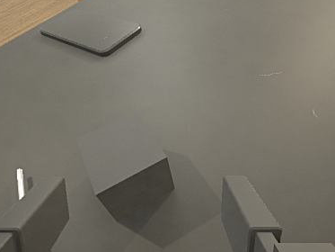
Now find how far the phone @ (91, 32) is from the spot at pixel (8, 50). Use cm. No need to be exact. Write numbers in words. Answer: Twelve centimetres
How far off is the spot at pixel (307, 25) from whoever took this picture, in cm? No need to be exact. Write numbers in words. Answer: Twenty-six centimetres
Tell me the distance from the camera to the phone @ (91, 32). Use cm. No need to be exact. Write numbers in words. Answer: Thirty-one centimetres
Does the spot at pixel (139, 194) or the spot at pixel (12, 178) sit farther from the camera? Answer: The spot at pixel (12, 178)
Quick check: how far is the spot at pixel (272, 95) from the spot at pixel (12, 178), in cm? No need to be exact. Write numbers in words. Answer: Twenty-one centimetres
